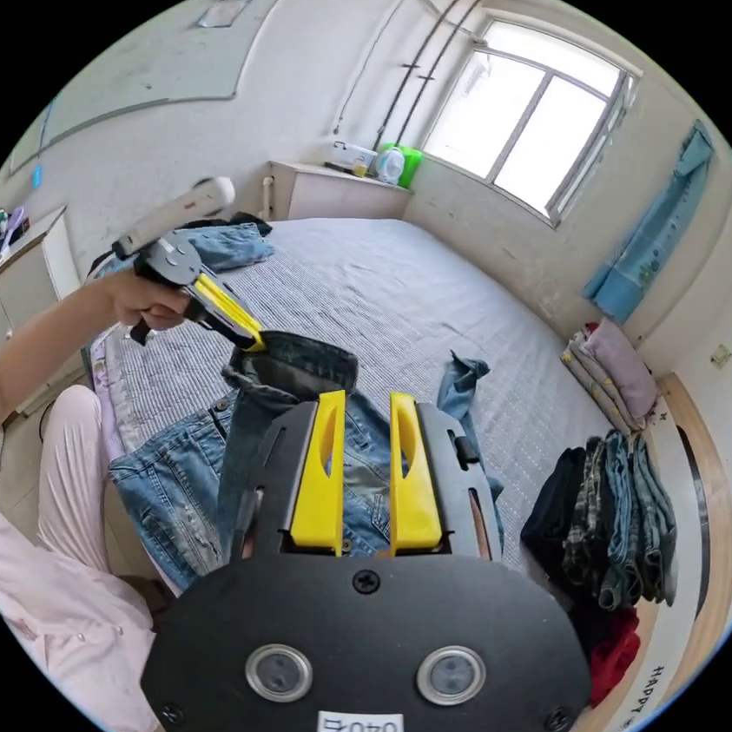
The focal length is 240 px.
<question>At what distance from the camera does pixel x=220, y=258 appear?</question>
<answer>about 71.8 cm</answer>
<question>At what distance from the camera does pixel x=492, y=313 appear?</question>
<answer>about 124.0 cm</answer>
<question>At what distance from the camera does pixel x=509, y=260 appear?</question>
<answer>about 164.7 cm</answer>
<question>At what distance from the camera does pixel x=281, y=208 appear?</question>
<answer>about 135.9 cm</answer>
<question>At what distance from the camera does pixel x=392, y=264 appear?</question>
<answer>about 119.8 cm</answer>
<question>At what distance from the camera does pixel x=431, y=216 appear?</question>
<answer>about 192.5 cm</answer>
